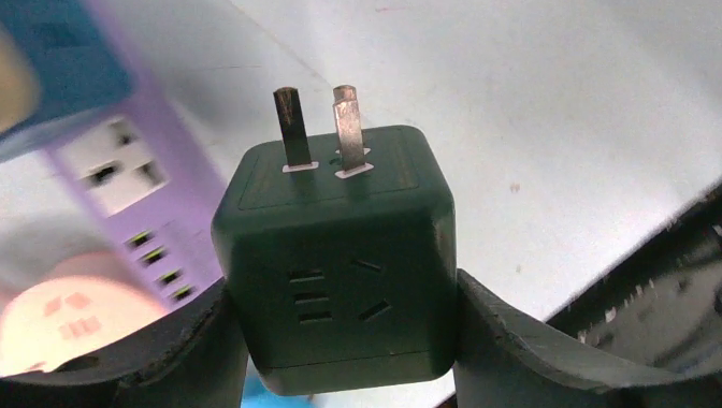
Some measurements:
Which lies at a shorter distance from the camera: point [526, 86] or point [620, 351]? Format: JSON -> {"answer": "point [526, 86]"}
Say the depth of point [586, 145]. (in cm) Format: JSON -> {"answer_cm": 22.0}
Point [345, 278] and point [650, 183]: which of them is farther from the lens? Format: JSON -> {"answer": "point [650, 183]"}
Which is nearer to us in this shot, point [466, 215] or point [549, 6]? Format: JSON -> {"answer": "point [549, 6]"}
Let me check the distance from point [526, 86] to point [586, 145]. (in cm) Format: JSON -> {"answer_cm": 4.2}
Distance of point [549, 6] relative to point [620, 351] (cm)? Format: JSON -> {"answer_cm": 18.8}
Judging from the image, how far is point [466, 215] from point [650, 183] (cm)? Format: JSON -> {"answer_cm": 9.1}
